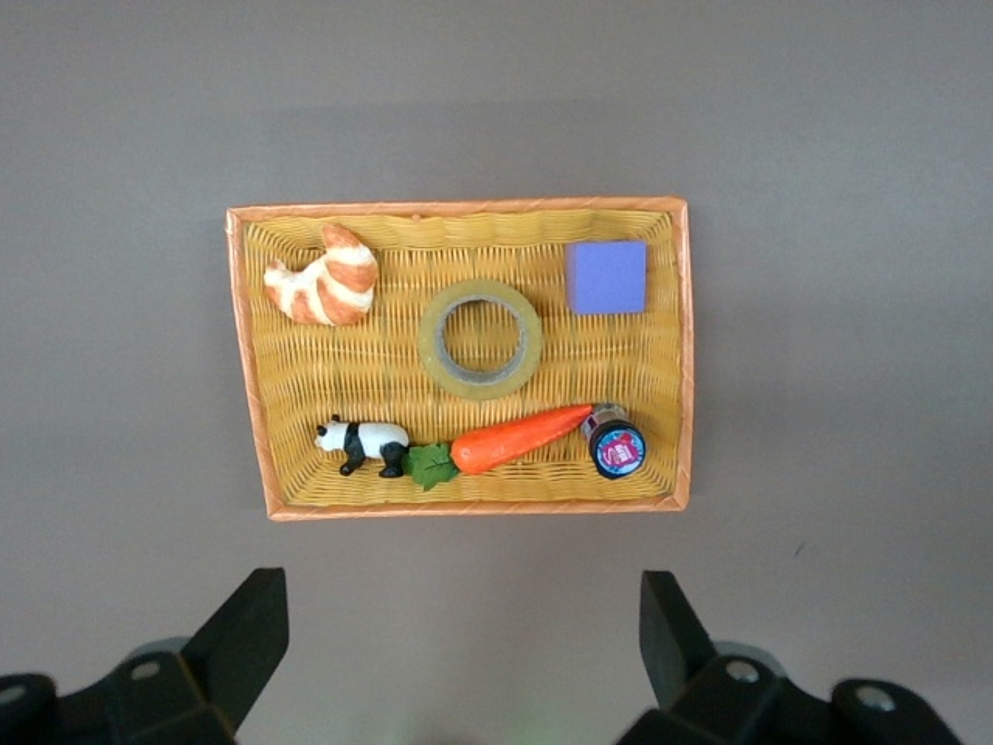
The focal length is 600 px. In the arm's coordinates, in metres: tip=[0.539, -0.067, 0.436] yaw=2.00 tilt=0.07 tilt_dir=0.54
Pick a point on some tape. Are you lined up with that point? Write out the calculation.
Tape: pixel (470, 384)
Where the gripper would land: (487, 376)
Offset right in the image ≈ -0.015 m
Offset up in the image ≈ -0.005 m
Image right, in the arm's axes = (cos(yaw), sin(yaw)) = (cos(2.00), sin(2.00)) = (-0.416, 0.909)
Image up, in the arm's axes = (-sin(yaw), cos(yaw)) = (-0.909, -0.416)
Move = offset right × image right + offset up × image up = -0.015 × (-0.416, 0.909) + (-0.005) × (-0.909, -0.416) = (0.011, -0.012) m
New position = tip + move = (0.539, -0.067) + (0.011, -0.012) = (0.550, -0.079) m
Length of the move = √(0.011² + (-0.012)²) = 0.016 m
Lined up (within 0.02 m)? 0.016 < 0.02, so yes
